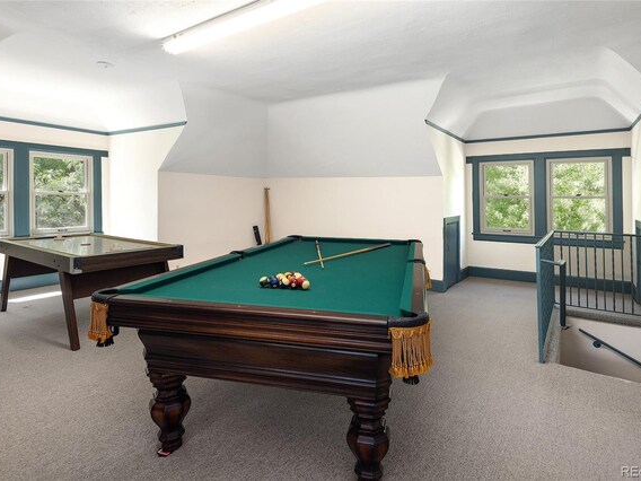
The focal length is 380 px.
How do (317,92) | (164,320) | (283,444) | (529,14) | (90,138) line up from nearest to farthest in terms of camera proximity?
(164,320) → (283,444) → (529,14) → (317,92) → (90,138)

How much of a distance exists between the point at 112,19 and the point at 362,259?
2.63m

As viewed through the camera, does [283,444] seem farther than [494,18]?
No

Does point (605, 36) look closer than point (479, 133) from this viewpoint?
Yes

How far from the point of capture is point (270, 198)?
22.0ft

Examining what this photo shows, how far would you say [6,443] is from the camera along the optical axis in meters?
2.05

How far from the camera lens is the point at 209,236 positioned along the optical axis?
5848 mm

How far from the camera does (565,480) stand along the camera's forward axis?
5.50 ft

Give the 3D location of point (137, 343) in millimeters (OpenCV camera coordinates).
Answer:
(-1607, 907, 3426)

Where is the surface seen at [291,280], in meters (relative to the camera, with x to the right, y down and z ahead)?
(-0.15, 0.21, 2.03)

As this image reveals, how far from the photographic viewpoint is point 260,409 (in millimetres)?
2326

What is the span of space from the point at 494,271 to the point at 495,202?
3.71ft

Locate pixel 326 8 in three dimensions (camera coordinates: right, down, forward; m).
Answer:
(0.05, -1.68, 2.79)

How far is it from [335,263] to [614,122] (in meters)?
4.82

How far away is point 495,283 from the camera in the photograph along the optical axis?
229 inches

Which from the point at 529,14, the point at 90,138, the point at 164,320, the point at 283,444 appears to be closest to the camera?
the point at 164,320

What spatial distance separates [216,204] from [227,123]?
4.12 feet

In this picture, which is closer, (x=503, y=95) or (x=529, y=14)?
(x=529, y=14)

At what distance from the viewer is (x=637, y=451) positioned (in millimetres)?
1849

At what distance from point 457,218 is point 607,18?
3.25 m

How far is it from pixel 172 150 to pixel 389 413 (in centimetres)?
430

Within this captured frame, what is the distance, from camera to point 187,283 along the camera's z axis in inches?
84.4

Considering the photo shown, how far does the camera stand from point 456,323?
13.1 feet
